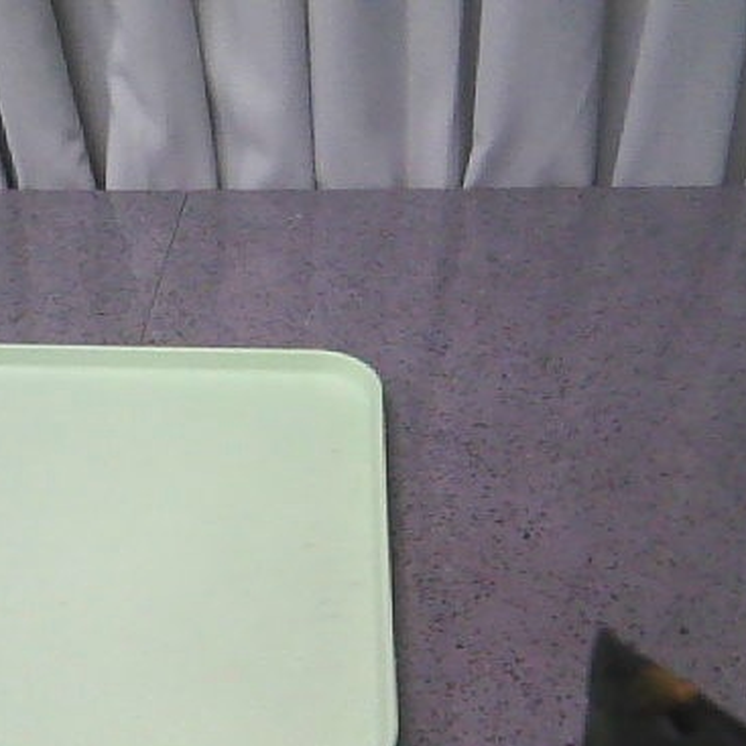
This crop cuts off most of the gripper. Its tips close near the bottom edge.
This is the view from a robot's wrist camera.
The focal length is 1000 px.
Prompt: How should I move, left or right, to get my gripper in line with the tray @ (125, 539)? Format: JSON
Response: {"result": "left"}

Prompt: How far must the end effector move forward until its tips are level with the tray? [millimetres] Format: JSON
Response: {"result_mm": 280}

